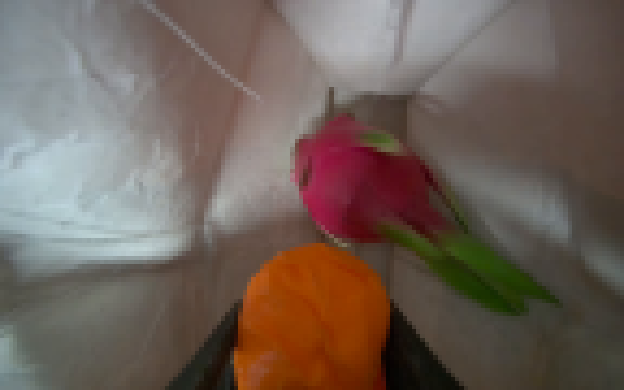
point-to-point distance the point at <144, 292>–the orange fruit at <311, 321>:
12cm
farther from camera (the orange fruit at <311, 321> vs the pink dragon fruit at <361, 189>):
The pink dragon fruit
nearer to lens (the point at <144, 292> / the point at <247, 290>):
The point at <247, 290>
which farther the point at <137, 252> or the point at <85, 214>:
The point at <137, 252>
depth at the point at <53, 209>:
7cm
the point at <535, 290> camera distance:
14cm
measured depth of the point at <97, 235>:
9cm
